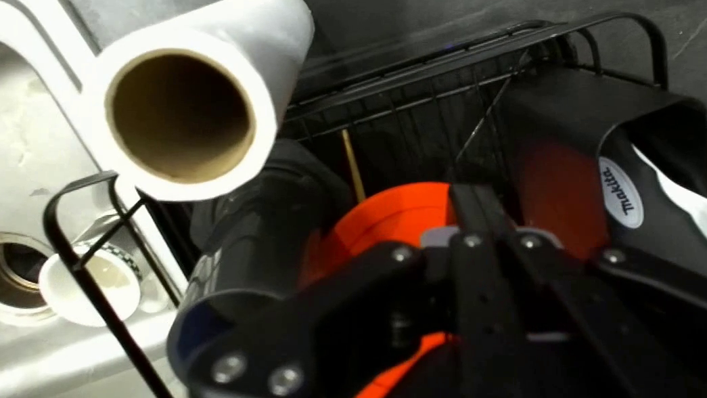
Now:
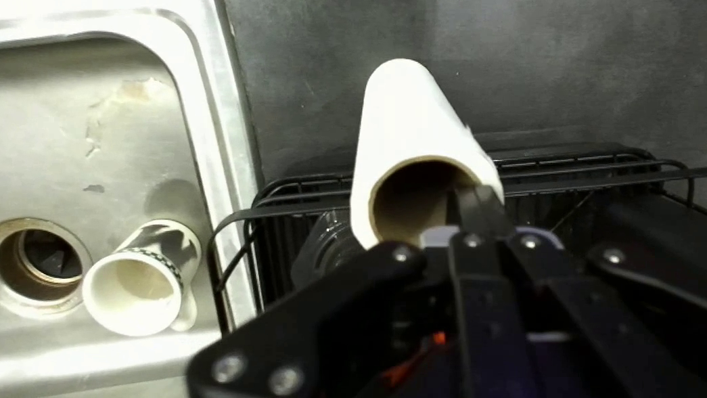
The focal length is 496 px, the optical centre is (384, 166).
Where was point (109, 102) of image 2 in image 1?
[21, 103]
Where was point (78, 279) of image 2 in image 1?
hidden
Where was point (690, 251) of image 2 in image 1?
[575, 124]
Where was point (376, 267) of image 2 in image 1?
on the gripper
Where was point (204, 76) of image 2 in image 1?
[56, 52]
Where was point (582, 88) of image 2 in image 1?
out of view
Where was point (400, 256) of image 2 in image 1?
on the gripper
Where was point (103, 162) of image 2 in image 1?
[38, 164]
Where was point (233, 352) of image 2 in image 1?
on the gripper
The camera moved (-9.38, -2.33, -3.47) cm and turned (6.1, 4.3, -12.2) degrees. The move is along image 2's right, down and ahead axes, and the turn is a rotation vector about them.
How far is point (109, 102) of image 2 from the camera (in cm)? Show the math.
Same point in image 1: (21, 103)
Lens distortion: small
Corrected for the turn = (21, 103) rotated by (-6.1, -4.3, 12.2) degrees = (-15, 71)
Parallax in x = -15 - 109 = -124 px
Pixels from centre = -15 - 384 = -399 px
Depth = (focal length · move right - pixels from centre · move ahead) / parallax = (496 · (-9.38) - (-399) · (-3.47)) / (-124) = (-4652.48 - 1384.53) / (-124) = -6037.01 / (-124) = 48.7 cm
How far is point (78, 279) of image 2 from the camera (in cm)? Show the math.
Same point in image 1: hidden, so can't triangulate
Depth ≈ 58.0 cm
